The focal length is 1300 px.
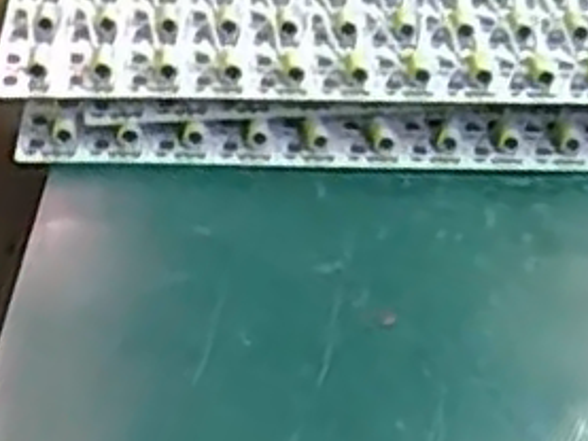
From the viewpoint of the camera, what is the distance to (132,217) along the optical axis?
0.420 m

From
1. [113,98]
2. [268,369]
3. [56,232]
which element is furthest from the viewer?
[113,98]

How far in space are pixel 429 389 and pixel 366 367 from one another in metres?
0.020

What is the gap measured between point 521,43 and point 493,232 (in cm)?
9.6

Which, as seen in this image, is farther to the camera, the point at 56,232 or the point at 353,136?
the point at 353,136

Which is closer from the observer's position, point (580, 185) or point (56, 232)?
point (56, 232)

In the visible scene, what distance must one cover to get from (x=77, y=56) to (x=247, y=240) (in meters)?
0.103

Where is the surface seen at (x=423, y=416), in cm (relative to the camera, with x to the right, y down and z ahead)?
(3.4, 5.2, 34.9)

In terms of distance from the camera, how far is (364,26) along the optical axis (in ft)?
1.601

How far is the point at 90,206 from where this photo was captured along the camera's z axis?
0.422 m

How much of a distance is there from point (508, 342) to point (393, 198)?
89 millimetres

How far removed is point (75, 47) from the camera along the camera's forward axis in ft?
1.530

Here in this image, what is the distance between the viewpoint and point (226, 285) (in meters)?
0.393

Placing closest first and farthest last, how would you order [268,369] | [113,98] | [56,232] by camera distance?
1. [268,369]
2. [56,232]
3. [113,98]

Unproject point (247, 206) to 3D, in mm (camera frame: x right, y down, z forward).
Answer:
(-16, -5, 432)

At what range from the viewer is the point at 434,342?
375 millimetres

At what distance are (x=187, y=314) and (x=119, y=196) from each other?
68 mm

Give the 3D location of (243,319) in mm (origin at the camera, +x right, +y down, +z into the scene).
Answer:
(-15, 29, 379)

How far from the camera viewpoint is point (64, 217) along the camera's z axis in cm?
41.5

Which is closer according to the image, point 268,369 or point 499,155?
point 268,369

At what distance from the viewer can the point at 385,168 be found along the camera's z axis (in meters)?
0.456

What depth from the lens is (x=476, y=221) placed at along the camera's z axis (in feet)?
1.418

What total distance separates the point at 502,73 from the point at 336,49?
0.199 ft
